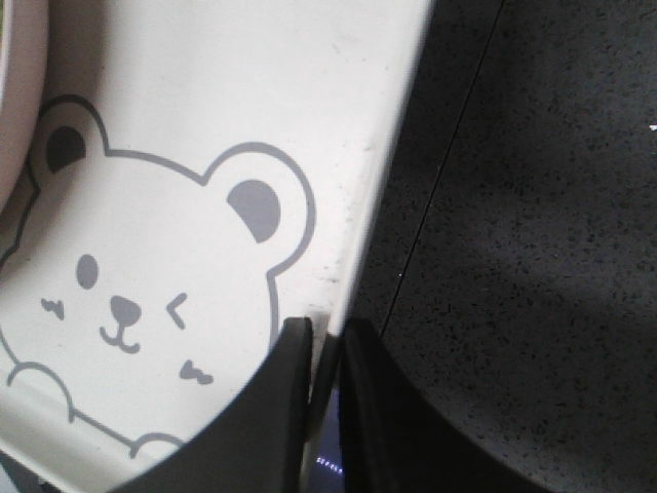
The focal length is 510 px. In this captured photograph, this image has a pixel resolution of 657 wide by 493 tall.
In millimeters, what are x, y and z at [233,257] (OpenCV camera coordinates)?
(-26, 7, 138)

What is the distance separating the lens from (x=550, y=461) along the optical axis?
0.206 meters

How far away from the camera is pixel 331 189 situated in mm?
130

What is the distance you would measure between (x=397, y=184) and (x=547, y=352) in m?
0.096

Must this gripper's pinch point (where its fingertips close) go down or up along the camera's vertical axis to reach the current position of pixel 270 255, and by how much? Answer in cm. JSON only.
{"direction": "up", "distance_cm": 2.4}

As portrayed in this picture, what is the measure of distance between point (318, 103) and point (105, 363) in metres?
0.106

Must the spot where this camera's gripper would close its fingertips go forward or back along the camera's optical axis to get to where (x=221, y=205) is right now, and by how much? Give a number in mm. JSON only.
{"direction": "forward", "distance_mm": 20}

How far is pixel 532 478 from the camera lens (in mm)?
208

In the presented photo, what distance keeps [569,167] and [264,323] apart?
5.76 inches

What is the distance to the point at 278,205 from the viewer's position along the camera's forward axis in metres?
0.135

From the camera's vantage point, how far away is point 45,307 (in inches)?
6.71

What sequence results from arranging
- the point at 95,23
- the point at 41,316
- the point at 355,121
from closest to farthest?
1. the point at 355,121
2. the point at 95,23
3. the point at 41,316

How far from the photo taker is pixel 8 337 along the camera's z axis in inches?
6.95

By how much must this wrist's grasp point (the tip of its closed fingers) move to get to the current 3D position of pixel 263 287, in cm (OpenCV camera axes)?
(-1.7, -1.6, 1.4)

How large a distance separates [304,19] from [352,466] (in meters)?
0.104

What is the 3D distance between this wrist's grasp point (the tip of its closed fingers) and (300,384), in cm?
3.5

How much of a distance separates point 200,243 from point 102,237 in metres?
0.038

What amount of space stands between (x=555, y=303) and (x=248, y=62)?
0.153 metres

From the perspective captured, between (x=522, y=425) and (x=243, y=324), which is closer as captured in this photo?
(x=243, y=324)

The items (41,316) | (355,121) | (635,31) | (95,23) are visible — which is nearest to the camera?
(355,121)

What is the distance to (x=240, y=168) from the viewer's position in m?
0.139

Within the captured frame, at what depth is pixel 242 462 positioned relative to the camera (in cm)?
6.4

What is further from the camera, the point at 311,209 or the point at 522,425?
the point at 522,425

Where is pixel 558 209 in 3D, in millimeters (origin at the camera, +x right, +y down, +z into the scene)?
(94, -10, 210)

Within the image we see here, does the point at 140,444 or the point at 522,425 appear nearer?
the point at 140,444

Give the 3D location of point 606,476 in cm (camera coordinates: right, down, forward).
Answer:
(10.6, 9.4, 19.8)

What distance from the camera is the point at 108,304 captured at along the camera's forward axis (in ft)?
0.525
